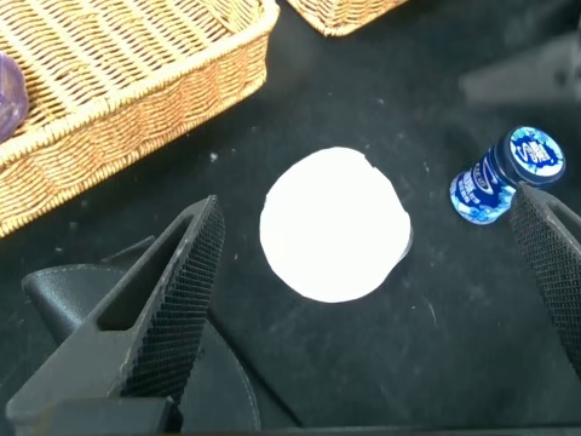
### Tell me the width of the bowl in the real world.
A. 4.0 inches B. 2.7 inches C. 6.0 inches
A. 4.0 inches

